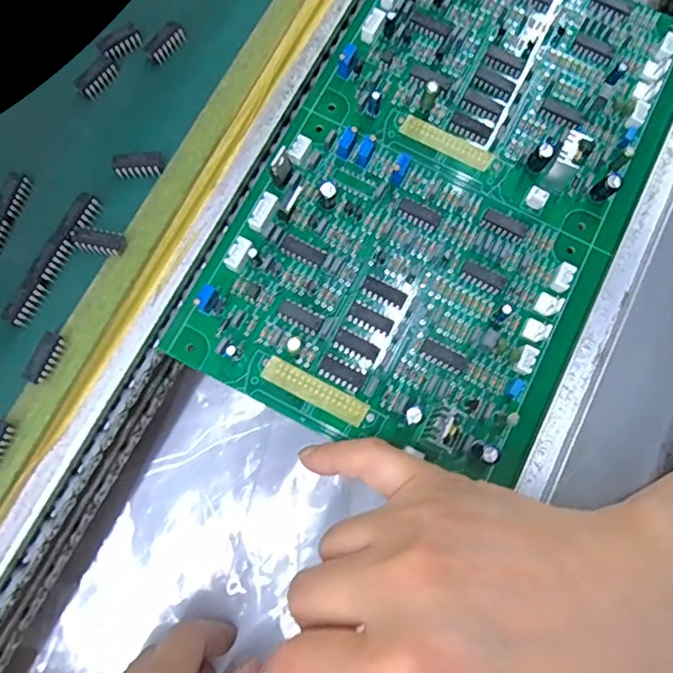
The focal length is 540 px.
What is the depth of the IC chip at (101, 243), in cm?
21.0
